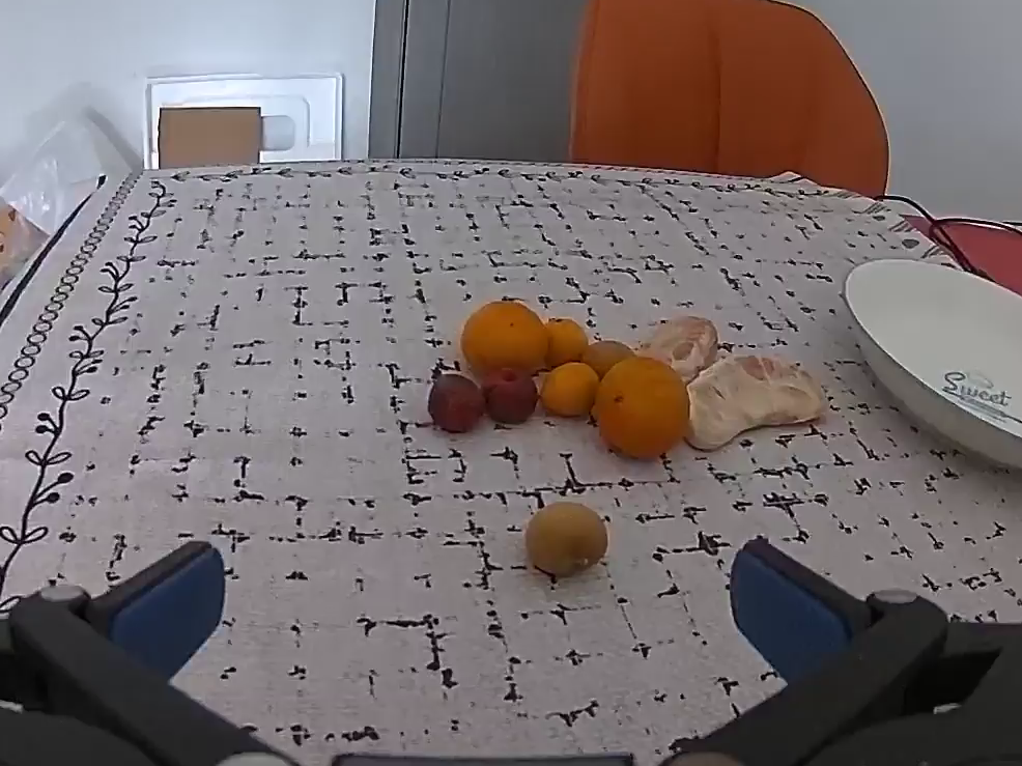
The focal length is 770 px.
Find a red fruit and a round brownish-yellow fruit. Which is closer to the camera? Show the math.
Red fruit: at (457, 400), depth ≈ 32.1 cm
Round brownish-yellow fruit: at (567, 536), depth ≈ 25.9 cm
Compare the depths: 25.9 < 32.1
Closer: round brownish-yellow fruit
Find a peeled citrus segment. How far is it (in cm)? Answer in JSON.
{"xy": [739, 396], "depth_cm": 34.9}
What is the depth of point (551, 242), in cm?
49.1
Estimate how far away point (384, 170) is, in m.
0.584
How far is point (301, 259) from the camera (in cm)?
44.7
